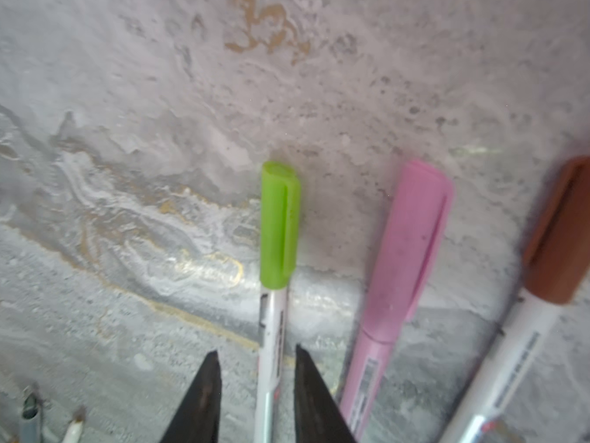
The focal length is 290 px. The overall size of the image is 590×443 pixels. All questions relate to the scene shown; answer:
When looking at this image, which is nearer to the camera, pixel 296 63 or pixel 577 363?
pixel 296 63

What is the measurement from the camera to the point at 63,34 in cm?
9.2

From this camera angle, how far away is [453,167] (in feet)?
0.320

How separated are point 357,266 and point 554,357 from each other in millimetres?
72

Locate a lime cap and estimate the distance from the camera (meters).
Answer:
(280,225), 0.099 meters

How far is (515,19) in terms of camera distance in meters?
0.083

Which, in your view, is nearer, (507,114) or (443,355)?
(507,114)

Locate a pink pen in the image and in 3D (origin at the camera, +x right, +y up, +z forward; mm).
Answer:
[399,263], at (32, -12, 97)

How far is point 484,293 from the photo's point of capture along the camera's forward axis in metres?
0.112

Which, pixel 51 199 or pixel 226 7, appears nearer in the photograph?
pixel 226 7

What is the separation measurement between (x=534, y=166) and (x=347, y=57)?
6.2cm

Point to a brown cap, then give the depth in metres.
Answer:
(587, 225), 0.090 metres

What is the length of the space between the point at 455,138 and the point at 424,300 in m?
0.054

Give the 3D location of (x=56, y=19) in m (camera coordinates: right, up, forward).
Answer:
(-0.086, 0.068, 0.091)

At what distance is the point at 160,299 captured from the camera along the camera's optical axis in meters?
0.130

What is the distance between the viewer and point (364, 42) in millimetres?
87

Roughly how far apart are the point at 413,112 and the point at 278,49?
0.149ft

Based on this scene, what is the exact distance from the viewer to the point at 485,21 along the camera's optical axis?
83 mm

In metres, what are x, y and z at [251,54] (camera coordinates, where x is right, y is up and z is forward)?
(-0.014, 0.050, 0.090)

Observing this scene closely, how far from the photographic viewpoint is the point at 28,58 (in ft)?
0.316
